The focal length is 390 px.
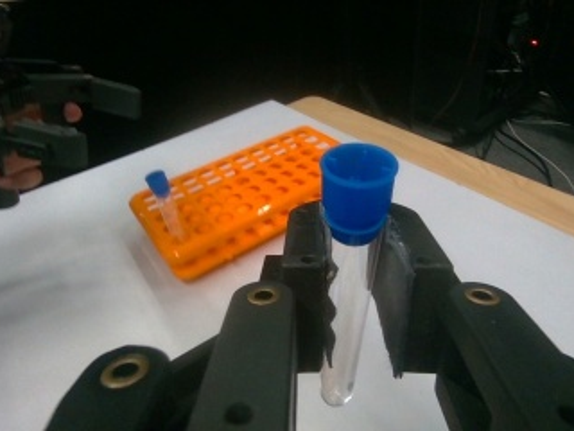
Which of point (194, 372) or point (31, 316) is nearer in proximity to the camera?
point (194, 372)

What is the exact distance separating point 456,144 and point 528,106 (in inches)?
22.60

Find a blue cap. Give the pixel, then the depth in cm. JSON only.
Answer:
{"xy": [357, 193], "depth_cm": 7.0}

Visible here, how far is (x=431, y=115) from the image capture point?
1.625 m

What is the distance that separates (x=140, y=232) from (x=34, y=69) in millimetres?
200

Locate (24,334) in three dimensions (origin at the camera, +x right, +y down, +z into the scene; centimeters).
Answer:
(-23.7, 10.8, 36.6)

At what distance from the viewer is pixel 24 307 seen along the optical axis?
15.46 inches

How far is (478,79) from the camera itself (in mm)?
1473

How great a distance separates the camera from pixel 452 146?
171.2cm

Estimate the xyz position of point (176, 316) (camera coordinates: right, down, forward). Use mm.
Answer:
(-98, 91, 357)

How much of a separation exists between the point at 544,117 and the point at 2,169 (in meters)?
2.196

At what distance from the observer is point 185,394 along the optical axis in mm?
63

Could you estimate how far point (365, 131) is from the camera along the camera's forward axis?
2.052 ft

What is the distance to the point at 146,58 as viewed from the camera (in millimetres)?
1067

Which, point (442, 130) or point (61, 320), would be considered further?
point (442, 130)

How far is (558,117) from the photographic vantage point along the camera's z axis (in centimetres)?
182.1

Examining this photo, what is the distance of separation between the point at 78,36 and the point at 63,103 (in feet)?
2.482

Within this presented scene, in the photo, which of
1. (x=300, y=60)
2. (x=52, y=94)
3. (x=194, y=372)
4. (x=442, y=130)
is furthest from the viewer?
(x=442, y=130)
